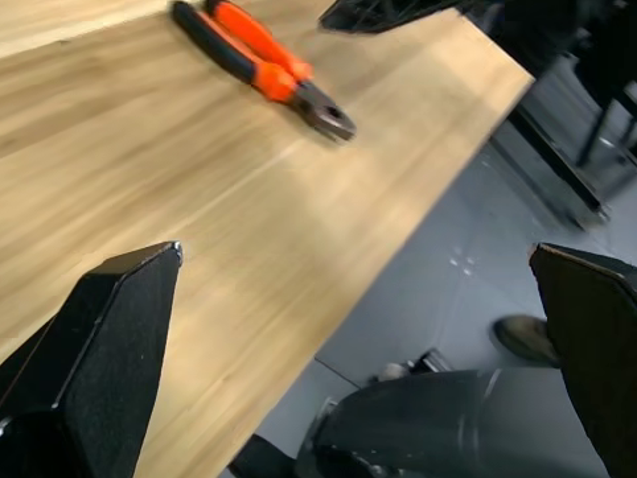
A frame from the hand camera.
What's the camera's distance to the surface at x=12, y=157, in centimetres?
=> Its depth is about 24.0 centimetres.
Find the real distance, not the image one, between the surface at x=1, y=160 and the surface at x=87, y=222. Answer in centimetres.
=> 4.9 centimetres or so.
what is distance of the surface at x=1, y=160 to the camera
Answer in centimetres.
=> Roughly 23.7 centimetres.
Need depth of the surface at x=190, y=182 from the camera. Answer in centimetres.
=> Close to 28.0 centimetres.
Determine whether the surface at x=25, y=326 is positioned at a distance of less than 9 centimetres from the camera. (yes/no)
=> no
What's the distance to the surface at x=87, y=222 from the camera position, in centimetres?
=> It's about 24.0 centimetres away.
